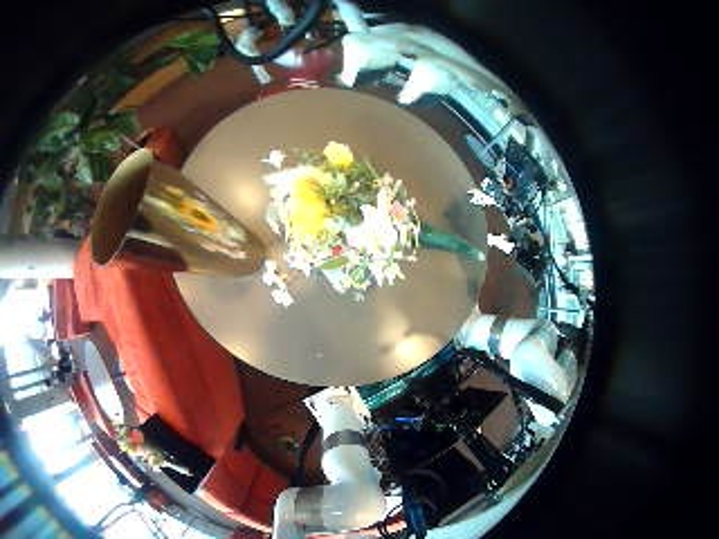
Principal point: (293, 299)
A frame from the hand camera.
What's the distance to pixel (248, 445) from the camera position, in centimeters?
Close to 116.5 cm.
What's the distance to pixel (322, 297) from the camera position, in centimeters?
It's about 33.2 cm away.
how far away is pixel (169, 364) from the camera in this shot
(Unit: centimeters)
Around 61.6 cm.
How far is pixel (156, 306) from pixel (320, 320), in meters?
roughly 0.786 m
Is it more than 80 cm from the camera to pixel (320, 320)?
no
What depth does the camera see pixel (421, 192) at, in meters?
It's 0.289 m away.
